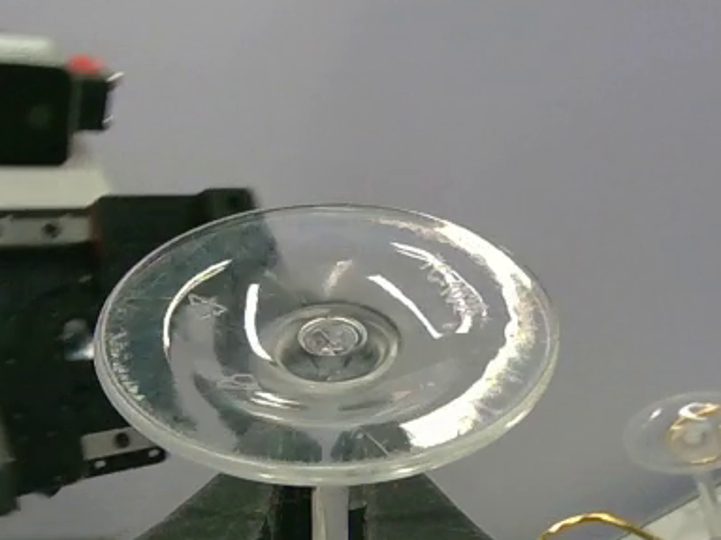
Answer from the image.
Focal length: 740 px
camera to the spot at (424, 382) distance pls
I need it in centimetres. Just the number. 10.9
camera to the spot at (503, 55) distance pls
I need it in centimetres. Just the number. 73.1
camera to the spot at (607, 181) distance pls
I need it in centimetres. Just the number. 78.5
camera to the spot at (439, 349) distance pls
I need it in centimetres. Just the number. 11.4
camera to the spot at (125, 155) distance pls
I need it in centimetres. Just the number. 65.3
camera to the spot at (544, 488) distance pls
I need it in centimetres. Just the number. 82.4
